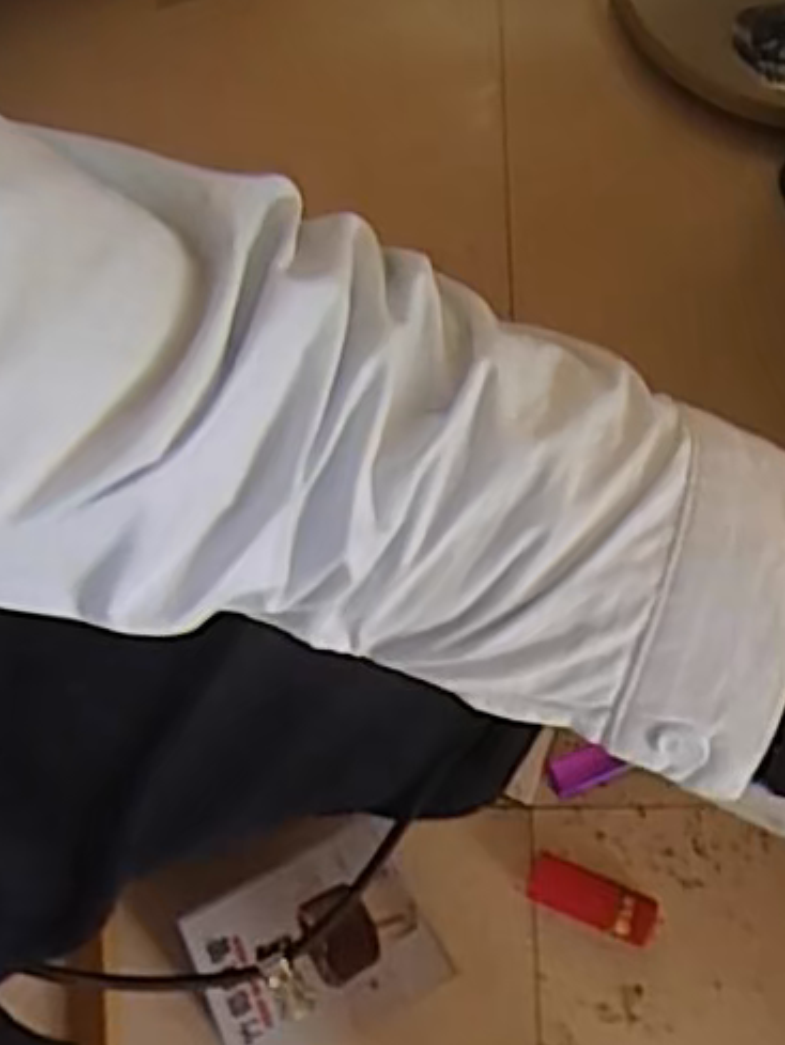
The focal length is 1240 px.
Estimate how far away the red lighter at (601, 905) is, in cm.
72.7
